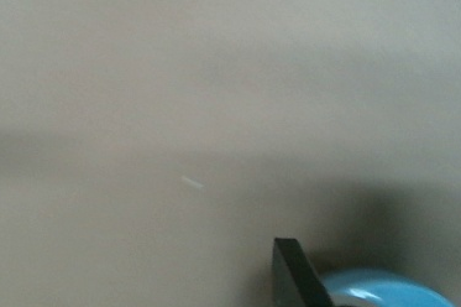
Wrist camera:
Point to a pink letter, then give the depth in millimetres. This photo doesn't show any pink letter.
